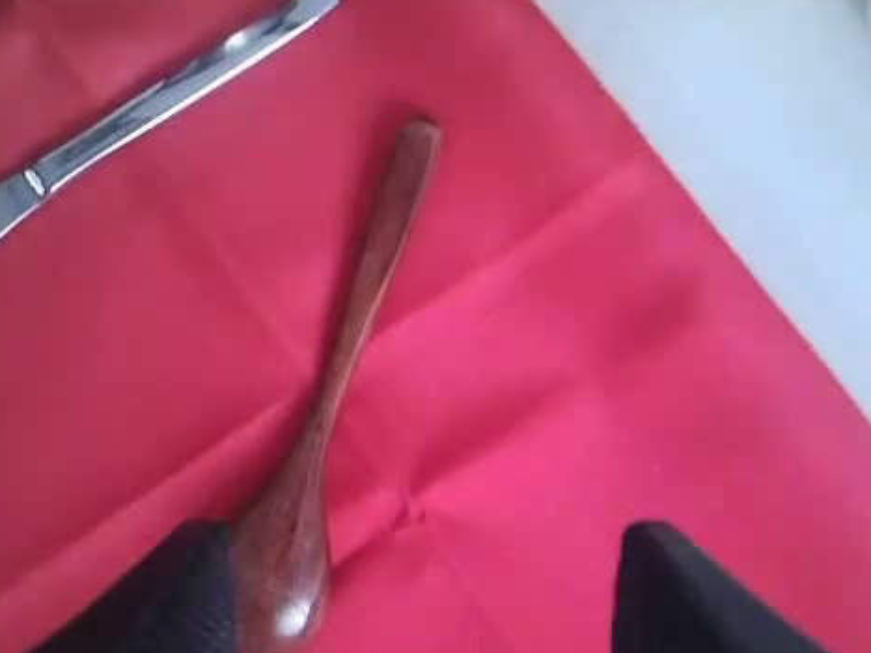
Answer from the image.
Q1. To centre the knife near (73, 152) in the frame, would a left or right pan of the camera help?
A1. left

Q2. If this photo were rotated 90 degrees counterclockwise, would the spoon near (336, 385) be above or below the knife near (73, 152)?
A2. above

